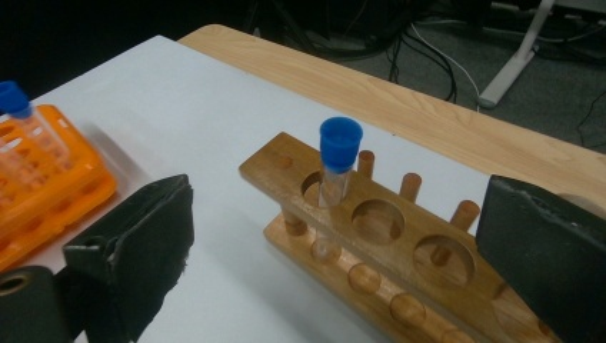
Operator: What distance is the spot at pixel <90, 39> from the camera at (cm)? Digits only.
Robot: 87.4
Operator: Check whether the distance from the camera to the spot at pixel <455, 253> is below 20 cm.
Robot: yes
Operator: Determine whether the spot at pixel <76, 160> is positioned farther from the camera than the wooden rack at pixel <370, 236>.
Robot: yes
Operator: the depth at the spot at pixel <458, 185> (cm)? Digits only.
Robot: 24.6
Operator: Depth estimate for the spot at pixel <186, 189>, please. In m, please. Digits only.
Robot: 0.081
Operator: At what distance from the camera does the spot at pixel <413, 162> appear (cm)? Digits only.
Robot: 26.6
